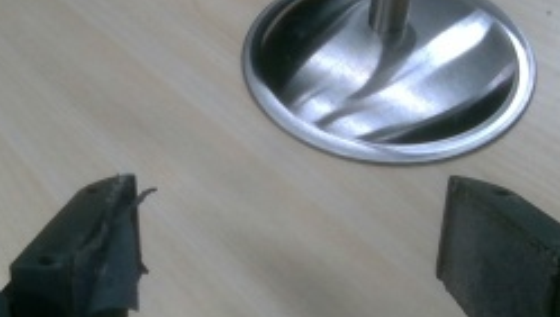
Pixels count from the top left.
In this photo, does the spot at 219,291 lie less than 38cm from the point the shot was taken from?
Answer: Yes.
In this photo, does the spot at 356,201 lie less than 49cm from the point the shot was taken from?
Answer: Yes.
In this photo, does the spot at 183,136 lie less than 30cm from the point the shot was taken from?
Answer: Yes.
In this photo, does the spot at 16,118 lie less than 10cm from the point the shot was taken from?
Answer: No.
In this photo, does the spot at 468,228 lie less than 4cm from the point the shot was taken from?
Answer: No.
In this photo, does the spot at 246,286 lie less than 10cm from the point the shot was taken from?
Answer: No.
